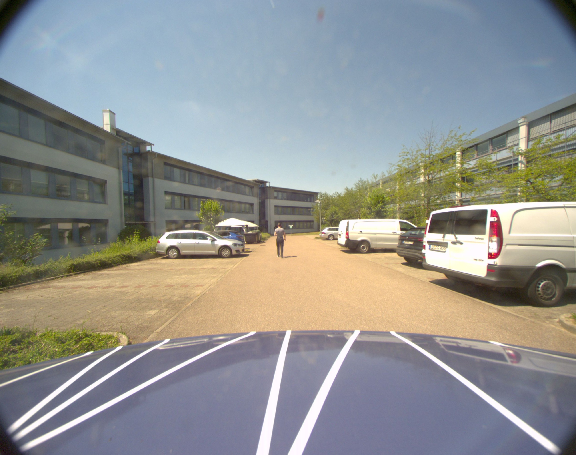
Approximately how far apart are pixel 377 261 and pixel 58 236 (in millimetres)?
19579

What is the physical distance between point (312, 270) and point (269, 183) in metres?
35.6

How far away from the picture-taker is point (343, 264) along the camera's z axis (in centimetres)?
866

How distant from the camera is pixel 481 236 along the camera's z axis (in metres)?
3.67

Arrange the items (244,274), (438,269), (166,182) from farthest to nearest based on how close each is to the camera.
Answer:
(166,182)
(244,274)
(438,269)

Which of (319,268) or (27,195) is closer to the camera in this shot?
(319,268)

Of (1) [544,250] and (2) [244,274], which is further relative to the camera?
(2) [244,274]

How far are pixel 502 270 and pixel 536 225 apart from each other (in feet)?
3.52

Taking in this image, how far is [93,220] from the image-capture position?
15.4 meters

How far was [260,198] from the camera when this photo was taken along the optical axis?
4080 cm

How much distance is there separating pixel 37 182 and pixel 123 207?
601 centimetres

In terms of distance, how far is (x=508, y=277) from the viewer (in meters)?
3.40

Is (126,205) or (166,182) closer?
(126,205)

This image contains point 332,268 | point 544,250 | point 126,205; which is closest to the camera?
point 544,250

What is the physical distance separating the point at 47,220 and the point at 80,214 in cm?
198

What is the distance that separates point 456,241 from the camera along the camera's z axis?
13.8 feet

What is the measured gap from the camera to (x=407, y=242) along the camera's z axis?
705 cm

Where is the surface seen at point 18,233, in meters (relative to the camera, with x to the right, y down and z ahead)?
(-15.21, 0.20, 11.37)

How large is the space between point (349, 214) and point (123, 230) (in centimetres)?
3261

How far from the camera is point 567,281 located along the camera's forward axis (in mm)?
3544

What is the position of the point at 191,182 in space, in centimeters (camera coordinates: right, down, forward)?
(-1224, -593, 2547)

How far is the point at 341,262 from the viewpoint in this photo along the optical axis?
30.1 feet

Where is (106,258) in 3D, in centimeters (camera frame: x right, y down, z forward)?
(-746, 119, 824)
